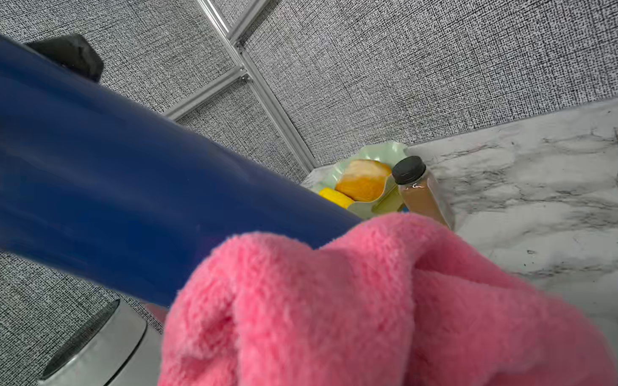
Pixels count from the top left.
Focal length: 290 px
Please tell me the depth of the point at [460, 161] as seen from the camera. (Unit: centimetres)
The depth is 52.3 centimetres.
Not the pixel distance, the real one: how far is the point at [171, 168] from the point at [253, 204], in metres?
Close to 0.032 metres.
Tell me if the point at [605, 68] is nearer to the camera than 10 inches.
No
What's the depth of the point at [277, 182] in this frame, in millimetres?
126 millimetres, roughly.
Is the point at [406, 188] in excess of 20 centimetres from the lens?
Yes
